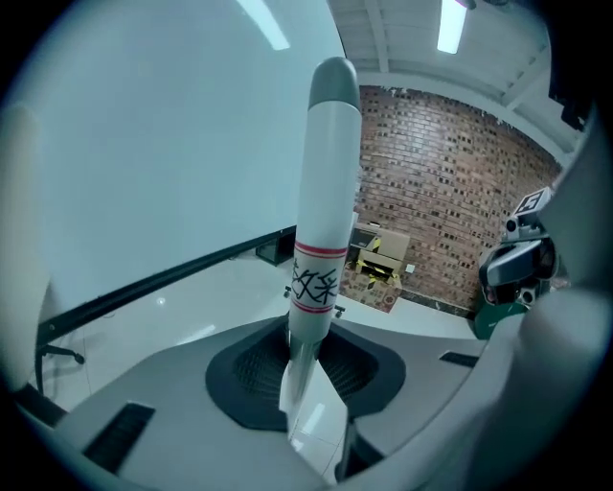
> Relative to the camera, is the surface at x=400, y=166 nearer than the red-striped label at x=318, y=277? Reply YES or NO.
NO
